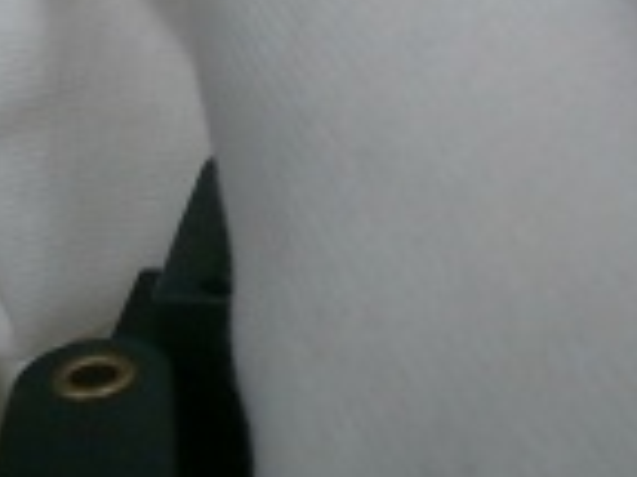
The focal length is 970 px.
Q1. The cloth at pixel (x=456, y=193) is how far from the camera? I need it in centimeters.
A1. About 6.1 centimeters

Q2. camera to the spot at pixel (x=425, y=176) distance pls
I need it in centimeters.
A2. About 6.2 centimeters

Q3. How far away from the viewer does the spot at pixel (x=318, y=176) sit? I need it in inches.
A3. About 2.7 inches

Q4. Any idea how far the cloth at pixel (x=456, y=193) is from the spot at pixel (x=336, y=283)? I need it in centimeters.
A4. About 1.0 centimeters

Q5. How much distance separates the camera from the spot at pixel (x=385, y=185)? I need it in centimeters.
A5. About 6.4 centimeters

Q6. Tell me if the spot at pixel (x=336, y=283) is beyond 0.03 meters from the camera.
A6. Yes

